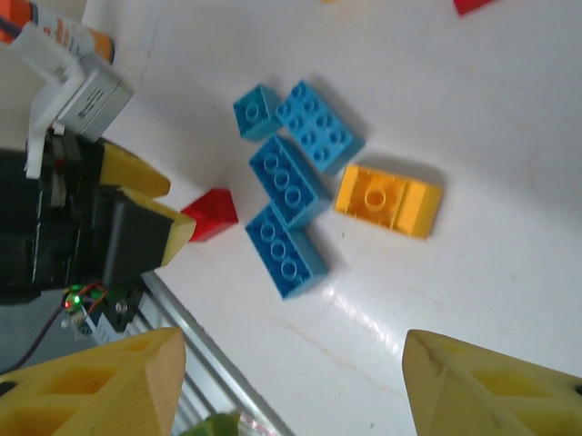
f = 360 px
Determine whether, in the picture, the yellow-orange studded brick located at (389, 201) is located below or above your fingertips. above
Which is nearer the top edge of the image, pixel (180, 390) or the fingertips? the fingertips
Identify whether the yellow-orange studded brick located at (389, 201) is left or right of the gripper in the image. right
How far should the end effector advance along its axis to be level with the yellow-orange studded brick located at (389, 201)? 12.5 cm
